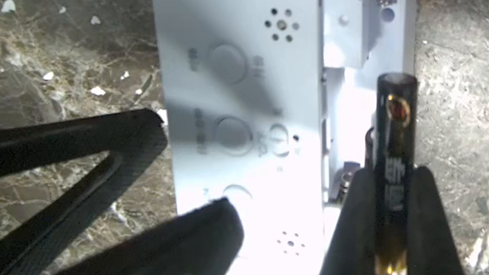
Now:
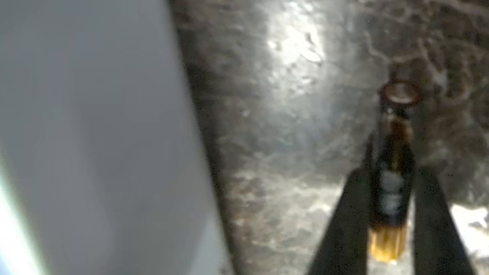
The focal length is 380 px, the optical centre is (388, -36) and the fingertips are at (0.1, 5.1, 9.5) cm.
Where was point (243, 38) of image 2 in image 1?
[476, 15]
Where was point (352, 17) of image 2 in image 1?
out of view
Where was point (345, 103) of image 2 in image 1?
out of view
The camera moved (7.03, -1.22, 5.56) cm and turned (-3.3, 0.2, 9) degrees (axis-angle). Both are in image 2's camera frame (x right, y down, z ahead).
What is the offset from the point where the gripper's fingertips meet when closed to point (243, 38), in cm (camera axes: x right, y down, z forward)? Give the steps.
In image 1: (476, 15)
Lens distortion: small
With the camera's turn undone = (476, 15) rotated by (3.3, -0.2, -9) degrees = (479, -21)
Parallax in x = 479 - 243 = 236 px
Pixels from centre = 479 - 388 = 91 px
Depth = (focal length * move right - pixels from centre * move ahead) / parallax = (380 * 7.03 - 91 * 5.56) / 236 = (2671.4 - 505.96) / 236 = 2165.44 / 236 = 9.2 cm
Right of the camera = (x - centre x) * depth / focal length = (243 - 388) * 9.2 / 380 = -3.5 cm
Down from the camera = (y - centre y) * depth / focal length = (38 - (-36)) * 9.2 / 380 = 1.8 cm
Offset = (right, down, depth) - fingertips = (-3.5, 1.8, 9.2) - (0.1, 5.1, 9.5) = (-3.6, -3.3, -0.3) cm
Between the fingers? no
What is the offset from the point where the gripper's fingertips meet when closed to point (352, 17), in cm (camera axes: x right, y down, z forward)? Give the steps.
In image 1: out of view, so can't triangulate
Estimated depth ≈ 8.7 cm
Right of the camera = (x - centre x) * depth / focal length = (352 - 388) * 8.7 / 380 = -0.8 cm
Down from the camera = (y - centre y) * depth / focal length = (17 - (-36)) * 8.7 / 380 = 1.2 cm
Offset = (right, down, depth) - fingertips = (-0.8, 1.2, 8.7) - (0.1, 5.1, 9.5) = (-0.9, -3.9, -0.8) cm
Between the fingers? no
